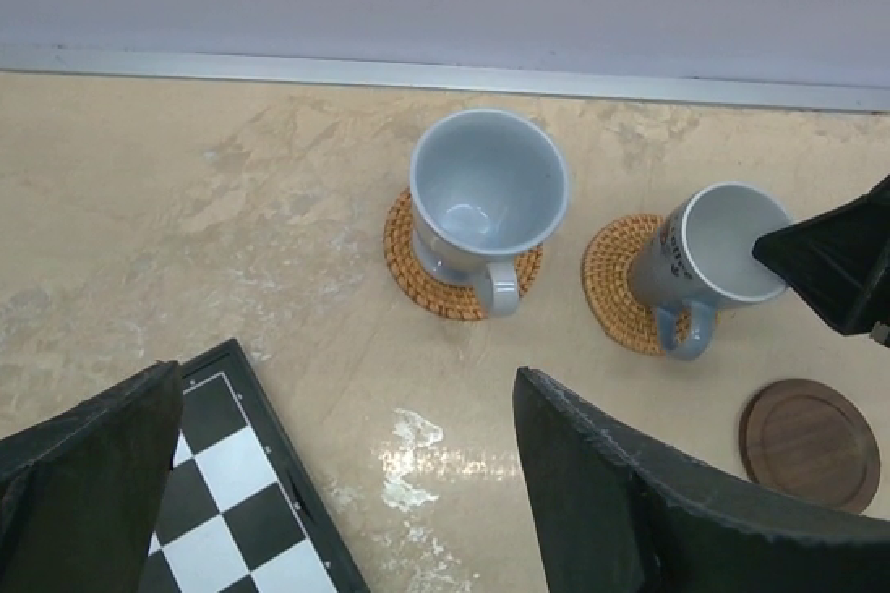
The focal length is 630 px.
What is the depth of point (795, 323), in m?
0.431
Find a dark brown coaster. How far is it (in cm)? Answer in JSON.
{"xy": [809, 446], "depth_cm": 39.8}
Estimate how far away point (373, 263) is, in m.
0.424
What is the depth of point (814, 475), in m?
0.392
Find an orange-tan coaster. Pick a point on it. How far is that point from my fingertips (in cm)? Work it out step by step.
Where the fingertips would meet: at (346, 381), depth ≈ 14.8 cm
Orange-tan coaster: at (624, 319), depth ≈ 41.8 cm
Forward = object depth - fingertip depth = 41.8 - 14.8 = 27.0 cm
Right of the fingertips ≈ 17.0 cm
Down from the fingertips ≈ 0.4 cm
Straight-line distance = √(forward² + right² + down²) = √(27.0² + 17.0² + 0.4²) = 31.9 cm
